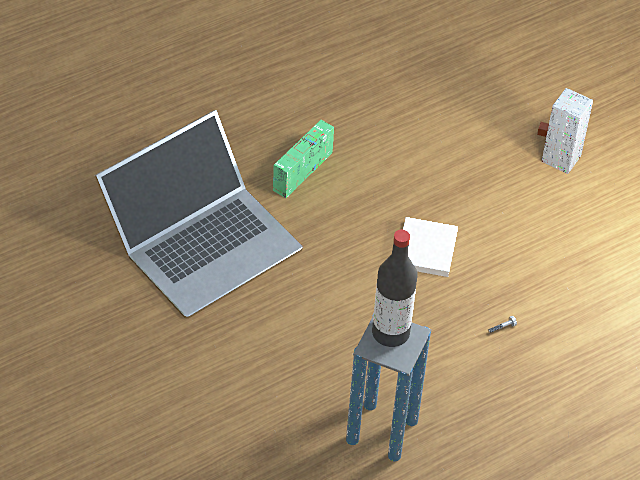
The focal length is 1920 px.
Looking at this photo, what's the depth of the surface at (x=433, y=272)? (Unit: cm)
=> I'd estimate 430 centimetres.
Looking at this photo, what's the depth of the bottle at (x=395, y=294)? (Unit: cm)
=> I'd estimate 365 centimetres.
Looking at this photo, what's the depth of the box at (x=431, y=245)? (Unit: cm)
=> I'd estimate 434 centimetres.
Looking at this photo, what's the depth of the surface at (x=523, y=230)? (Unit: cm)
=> I'd estimate 440 centimetres.
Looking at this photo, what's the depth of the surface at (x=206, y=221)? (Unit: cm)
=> I'd estimate 436 centimetres.
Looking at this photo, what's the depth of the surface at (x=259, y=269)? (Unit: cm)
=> I'd estimate 428 centimetres.
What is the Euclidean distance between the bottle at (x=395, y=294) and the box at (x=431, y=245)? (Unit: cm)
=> I'd say 70 centimetres.
